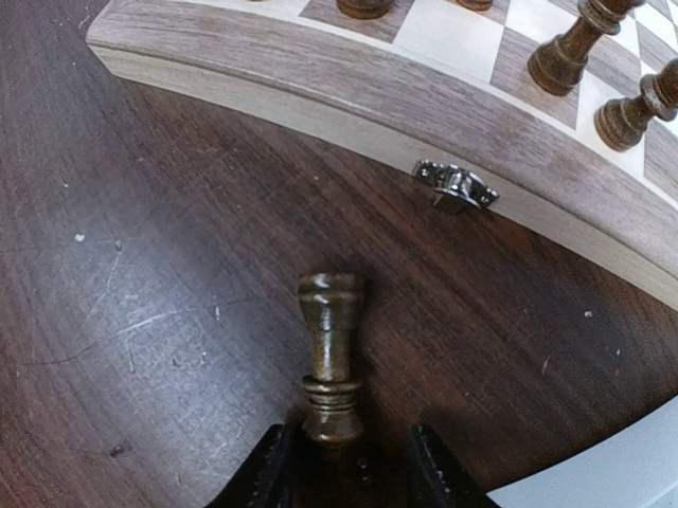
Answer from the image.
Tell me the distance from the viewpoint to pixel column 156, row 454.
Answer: Maybe 9 cm.
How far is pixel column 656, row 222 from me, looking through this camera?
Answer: The depth is 9 cm.
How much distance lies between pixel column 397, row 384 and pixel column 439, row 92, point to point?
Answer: That's roughly 8 cm.
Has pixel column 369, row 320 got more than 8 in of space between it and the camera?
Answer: No.
